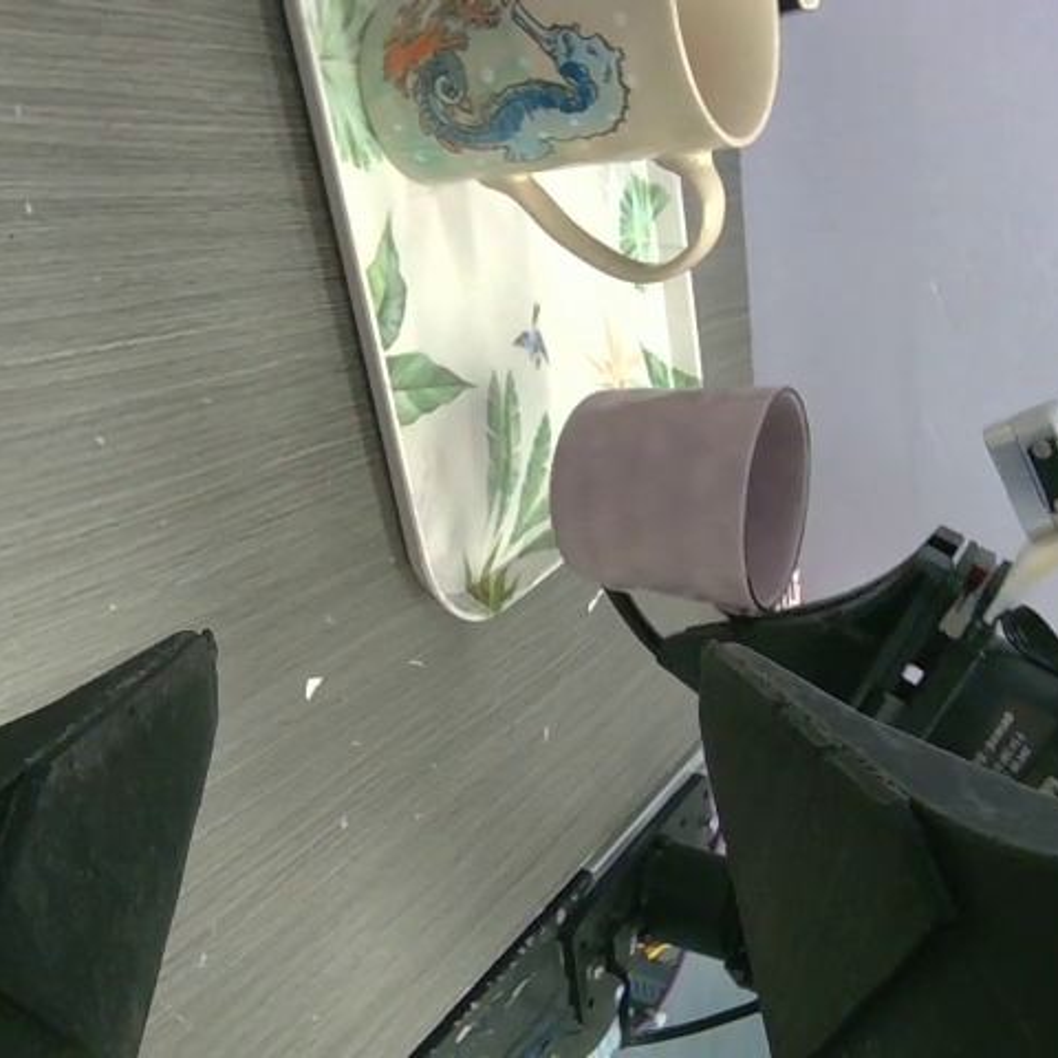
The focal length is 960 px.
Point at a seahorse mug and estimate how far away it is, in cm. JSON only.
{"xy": [514, 87], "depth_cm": 33.1}
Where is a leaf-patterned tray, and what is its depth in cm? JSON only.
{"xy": [508, 331], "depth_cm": 46.5}
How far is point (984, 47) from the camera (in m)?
0.638
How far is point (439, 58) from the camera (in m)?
0.344
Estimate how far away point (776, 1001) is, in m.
0.111
